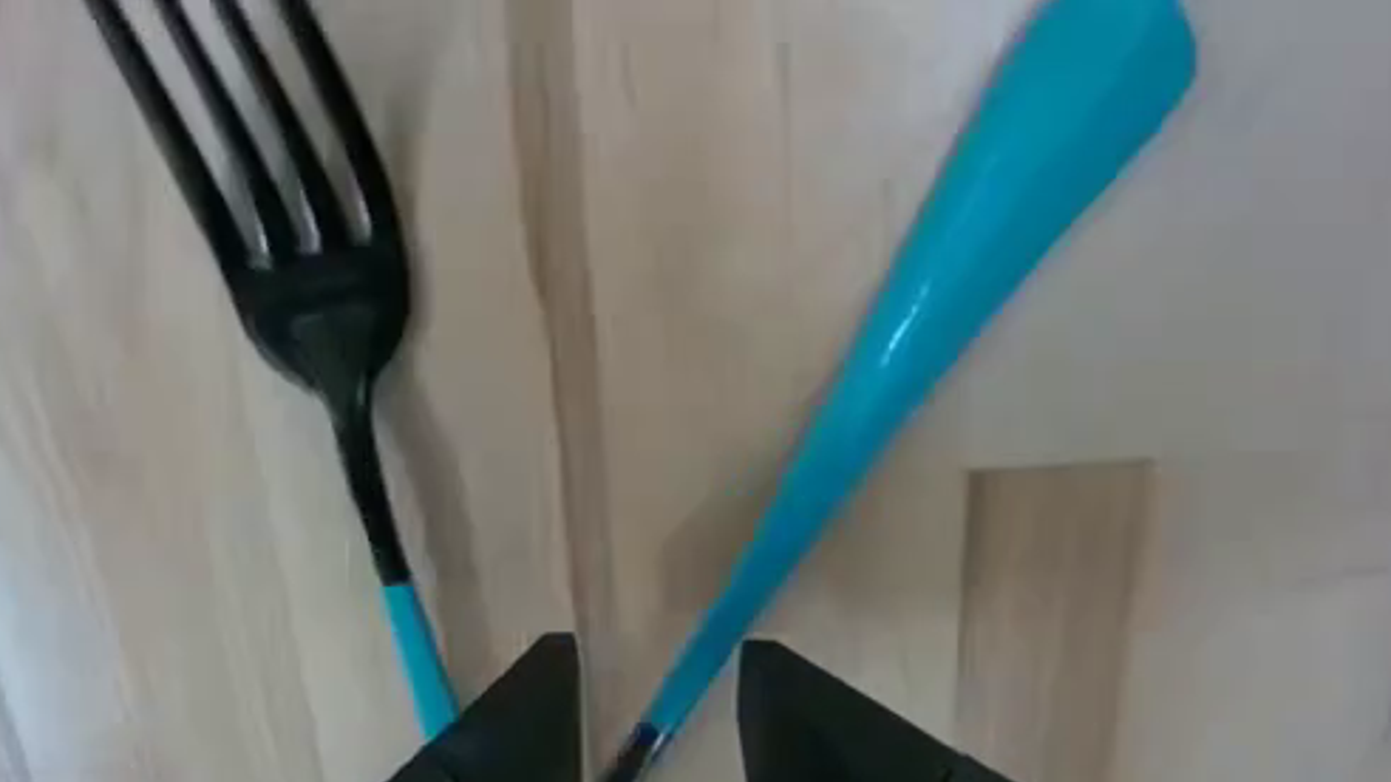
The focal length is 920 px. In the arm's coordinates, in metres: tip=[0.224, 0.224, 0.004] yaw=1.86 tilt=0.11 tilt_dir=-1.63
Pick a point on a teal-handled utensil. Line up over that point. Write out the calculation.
Teal-handled utensil: at (956, 267)
Going straight down, the gripper lands at: (666, 632)
Offset right in the picture ≈ 0.032 m
Offset up in the picture ≈ 0.047 m
Picture right, in the arm's axes = (cos(yaw), sin(yaw)) = (cos(1.86), sin(1.86)) = (-0.285, 0.958)
Picture up, in the arm's axes = (-sin(yaw), cos(yaw)) = (-0.958, -0.285)
Move = offset right × picture right + offset up × picture up = 0.032 × (-0.285, 0.958) + 0.047 × (-0.958, -0.285) = (-0.054, 0.017) m
Goal = tip + move = (0.224, 0.224) + (-0.054, 0.017) = (0.170, 0.241) m
Length of the move = √((-0.054)² + 0.017²) = 0.057 m
Lined up before moving (within 0.02 m)? 0.057 ≥ 0.02, so no
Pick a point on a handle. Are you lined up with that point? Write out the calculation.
Handle: at (1026, 140)
Going straight down, the gripper lands at: (666, 632)
Offset right in the picture ≈ 0.037 m
Offset up in the picture ≈ 0.060 m
Picture right, in the arm's axes = (cos(yaw), sin(yaw)) = (cos(1.86), sin(1.86)) = (-0.285, 0.958)
Picture up, in the arm's axes = (-sin(yaw), cos(yaw)) = (-0.958, -0.285)
Move = offset right × picture right + offset up × picture up = 0.037 × (-0.285, 0.958) + 0.060 × (-0.958, -0.285) = (-0.068, 0.018) m
Goal = tip + move = (0.224, 0.224) + (-0.068, 0.018) = (0.156, 0.242) m
Length of the move = √((-0.068)² + 0.018²) = 0.070 m
Lined up (within 0.02 m)? 0.070 ≥ 0.02, so no
